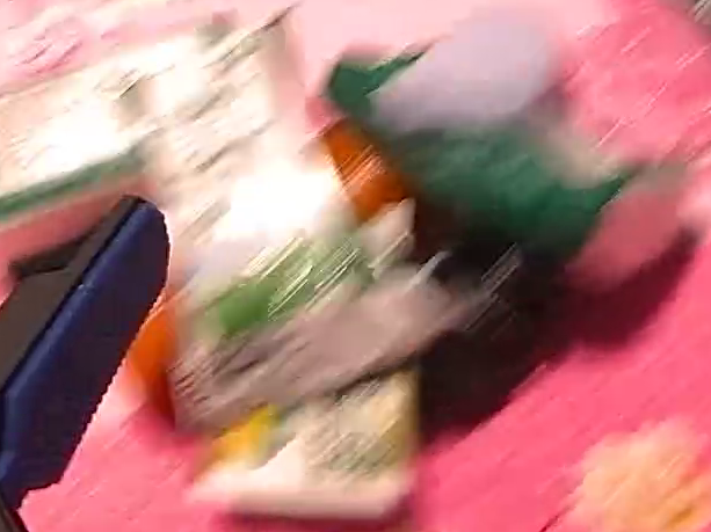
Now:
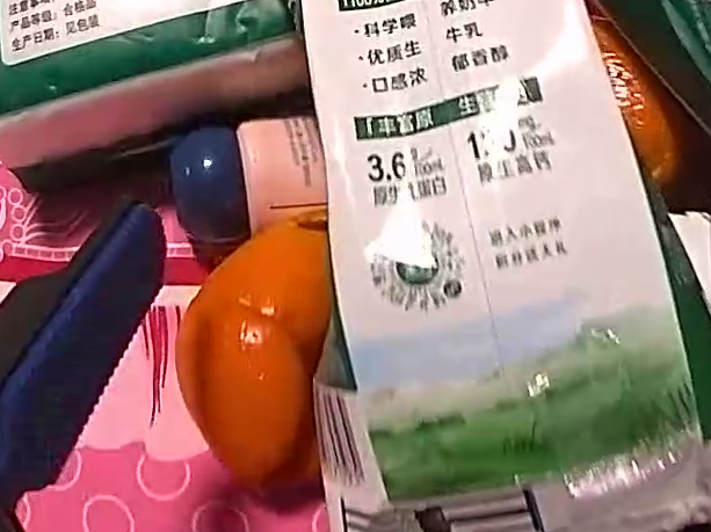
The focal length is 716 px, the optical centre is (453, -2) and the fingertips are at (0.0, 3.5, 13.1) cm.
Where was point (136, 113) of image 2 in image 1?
[85, 215]
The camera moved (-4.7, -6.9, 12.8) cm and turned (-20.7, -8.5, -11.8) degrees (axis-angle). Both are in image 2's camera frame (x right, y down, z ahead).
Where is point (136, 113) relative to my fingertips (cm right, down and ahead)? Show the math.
Same point in image 1: (85, 215)
Lens distortion: too large to triangulate
Estimated depth ≈ 17.0 cm
Right of the camera ≈ -8.2 cm
Down from the camera ≈ 2.9 cm
Offset = (right, down, depth) - fingertips = (-8.2, 2.9, 17.0) - (0.0, 3.5, 13.1) = (-8.2, -0.6, 3.9) cm
Would the fingertips close on that exact spot? no
